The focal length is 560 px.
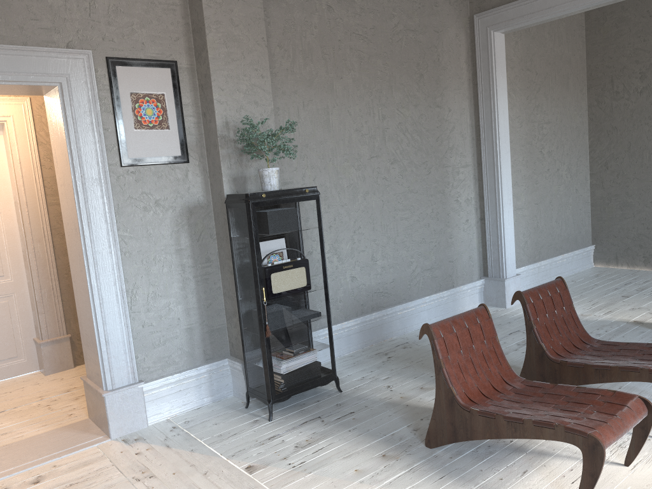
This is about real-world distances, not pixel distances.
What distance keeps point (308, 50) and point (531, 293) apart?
8.28ft

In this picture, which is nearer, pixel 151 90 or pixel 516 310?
pixel 151 90

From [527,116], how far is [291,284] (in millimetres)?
4037

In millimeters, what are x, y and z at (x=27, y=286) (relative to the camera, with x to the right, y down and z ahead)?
(-2867, 376, 5011)

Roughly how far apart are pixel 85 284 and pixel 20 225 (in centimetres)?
186

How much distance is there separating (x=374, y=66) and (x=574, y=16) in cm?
354

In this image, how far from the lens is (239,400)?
4.01 m

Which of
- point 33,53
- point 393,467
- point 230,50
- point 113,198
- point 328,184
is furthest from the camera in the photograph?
point 328,184

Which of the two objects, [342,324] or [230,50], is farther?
[342,324]

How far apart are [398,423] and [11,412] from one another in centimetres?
289

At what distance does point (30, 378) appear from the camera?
193 inches

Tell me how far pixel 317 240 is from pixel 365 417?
119cm

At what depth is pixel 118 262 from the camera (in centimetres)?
356

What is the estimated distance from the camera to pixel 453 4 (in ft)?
18.1

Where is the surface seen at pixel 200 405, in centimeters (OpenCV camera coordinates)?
(-105, 113, 395)

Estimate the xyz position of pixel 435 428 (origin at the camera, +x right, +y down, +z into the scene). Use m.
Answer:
(0.46, 0.99, 3.05)

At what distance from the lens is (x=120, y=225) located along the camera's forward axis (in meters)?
3.58

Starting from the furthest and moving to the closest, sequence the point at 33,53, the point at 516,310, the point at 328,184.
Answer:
the point at 516,310, the point at 328,184, the point at 33,53

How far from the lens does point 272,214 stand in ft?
11.7

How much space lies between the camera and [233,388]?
13.5 feet

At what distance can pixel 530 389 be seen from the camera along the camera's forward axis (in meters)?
3.01

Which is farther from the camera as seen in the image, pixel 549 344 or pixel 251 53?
pixel 251 53

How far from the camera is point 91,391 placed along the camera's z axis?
3.74 meters
